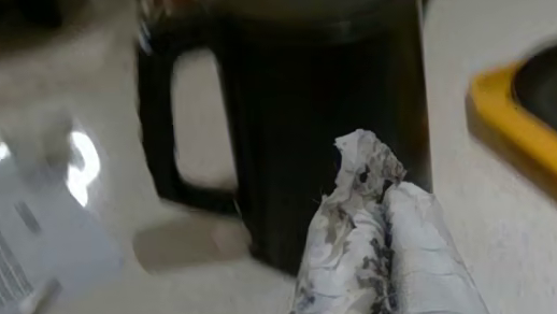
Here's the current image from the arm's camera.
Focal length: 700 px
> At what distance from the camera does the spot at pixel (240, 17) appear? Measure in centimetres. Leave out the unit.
39.1
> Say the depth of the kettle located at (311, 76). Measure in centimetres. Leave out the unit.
39.9
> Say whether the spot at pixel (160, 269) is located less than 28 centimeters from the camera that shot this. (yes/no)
no
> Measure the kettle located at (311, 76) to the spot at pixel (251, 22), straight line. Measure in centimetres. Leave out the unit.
4.4
